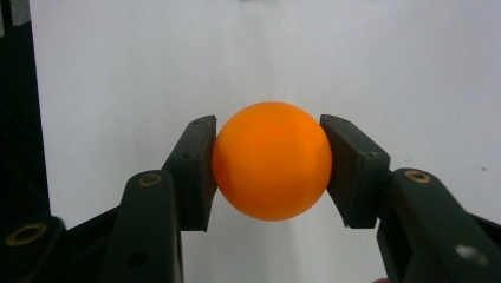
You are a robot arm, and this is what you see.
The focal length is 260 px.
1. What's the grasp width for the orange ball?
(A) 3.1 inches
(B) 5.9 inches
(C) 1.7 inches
C
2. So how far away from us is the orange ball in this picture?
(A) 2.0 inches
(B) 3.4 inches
B
